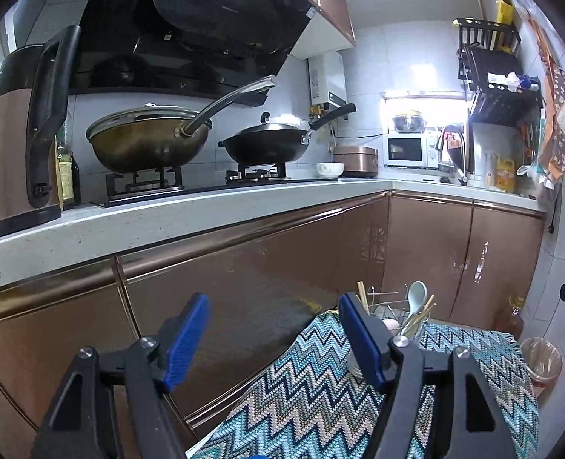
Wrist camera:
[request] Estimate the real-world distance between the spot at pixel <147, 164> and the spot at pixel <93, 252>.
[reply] 12.6 inches
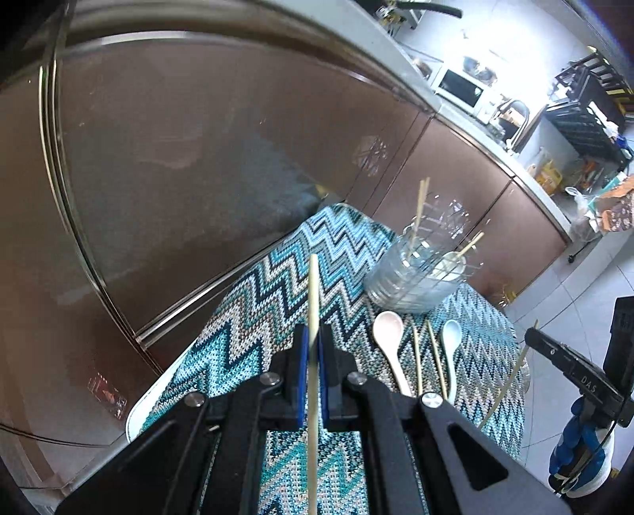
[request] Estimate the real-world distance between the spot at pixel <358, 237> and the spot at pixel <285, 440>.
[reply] 14.3 inches
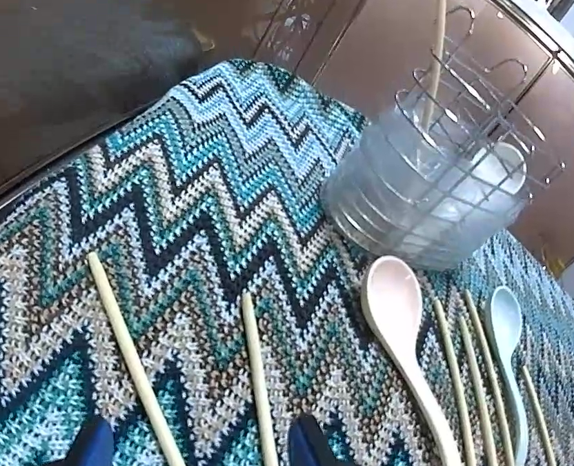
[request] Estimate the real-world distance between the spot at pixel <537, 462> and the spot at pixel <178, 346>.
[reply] 11.2 inches
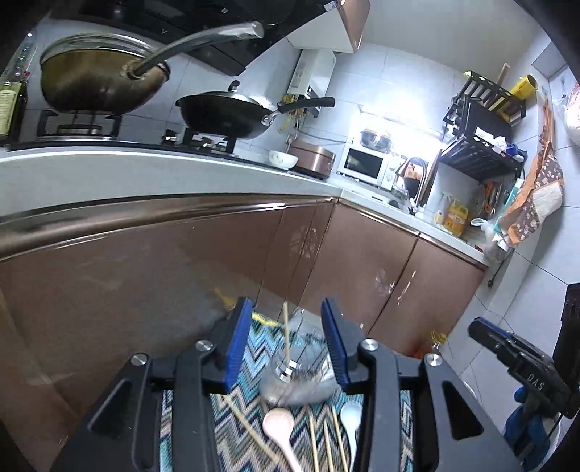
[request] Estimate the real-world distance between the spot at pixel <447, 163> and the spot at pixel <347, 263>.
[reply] 41.4 inches
